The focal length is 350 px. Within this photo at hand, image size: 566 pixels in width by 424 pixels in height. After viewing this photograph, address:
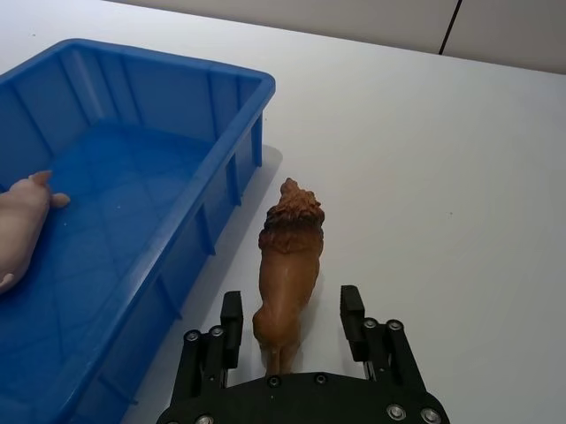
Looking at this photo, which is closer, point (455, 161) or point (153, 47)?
point (455, 161)

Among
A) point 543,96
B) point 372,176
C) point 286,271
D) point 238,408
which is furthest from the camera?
point 543,96

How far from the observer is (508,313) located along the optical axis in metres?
0.216

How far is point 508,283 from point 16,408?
265mm

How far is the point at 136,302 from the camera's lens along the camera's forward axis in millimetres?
137

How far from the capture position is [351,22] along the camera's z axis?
0.461m

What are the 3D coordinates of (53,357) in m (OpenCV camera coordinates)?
(-0.122, 0.078, 0.184)

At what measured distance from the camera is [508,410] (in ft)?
0.588

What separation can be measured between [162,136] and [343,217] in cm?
17.3

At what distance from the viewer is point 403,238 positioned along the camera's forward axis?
9.96 inches

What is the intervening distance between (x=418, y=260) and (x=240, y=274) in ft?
0.403

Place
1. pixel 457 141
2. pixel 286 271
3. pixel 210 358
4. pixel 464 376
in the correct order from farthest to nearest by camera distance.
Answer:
1. pixel 457 141
2. pixel 464 376
3. pixel 286 271
4. pixel 210 358

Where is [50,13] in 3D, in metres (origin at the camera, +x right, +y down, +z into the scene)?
(-0.315, -0.271, 0.470)

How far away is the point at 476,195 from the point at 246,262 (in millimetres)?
197

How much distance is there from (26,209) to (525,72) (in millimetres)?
524

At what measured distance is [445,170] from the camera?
0.303 m

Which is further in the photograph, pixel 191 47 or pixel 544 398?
pixel 191 47

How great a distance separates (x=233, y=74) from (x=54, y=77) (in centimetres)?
13.9

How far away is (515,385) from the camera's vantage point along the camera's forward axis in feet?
0.617

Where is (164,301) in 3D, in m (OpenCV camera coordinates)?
(-0.060, 0.046, 0.177)

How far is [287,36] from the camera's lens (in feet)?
1.504

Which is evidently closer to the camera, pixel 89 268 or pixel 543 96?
pixel 89 268

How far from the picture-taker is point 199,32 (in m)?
0.458
